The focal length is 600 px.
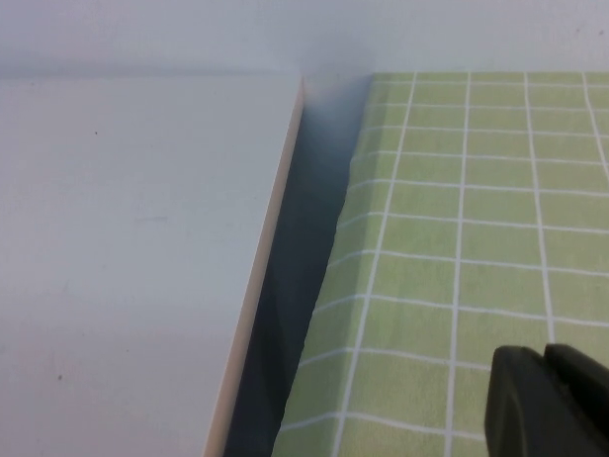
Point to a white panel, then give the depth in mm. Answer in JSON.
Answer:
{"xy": [127, 262], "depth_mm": 387}

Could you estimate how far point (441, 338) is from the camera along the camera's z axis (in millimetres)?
305

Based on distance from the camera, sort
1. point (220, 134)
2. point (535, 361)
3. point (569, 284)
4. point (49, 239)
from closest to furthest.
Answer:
point (535, 361) < point (569, 284) < point (49, 239) < point (220, 134)

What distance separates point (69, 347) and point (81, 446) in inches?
2.64

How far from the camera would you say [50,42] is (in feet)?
1.981

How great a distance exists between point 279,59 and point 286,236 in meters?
0.216

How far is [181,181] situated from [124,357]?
0.171m

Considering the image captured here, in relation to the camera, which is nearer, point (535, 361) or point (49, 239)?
point (535, 361)

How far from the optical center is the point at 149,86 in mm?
596

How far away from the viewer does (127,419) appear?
0.292 metres

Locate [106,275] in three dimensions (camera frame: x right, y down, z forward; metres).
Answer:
(-0.125, 0.030, 0.378)

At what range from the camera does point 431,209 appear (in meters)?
0.392

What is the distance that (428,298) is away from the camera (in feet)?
1.076

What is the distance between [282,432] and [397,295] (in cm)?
10.0

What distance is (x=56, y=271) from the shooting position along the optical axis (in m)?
0.384

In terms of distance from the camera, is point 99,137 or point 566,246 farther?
point 99,137

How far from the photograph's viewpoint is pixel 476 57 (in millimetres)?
540

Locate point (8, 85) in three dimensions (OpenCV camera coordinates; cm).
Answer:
(-30.4, -14.7, 62.0)
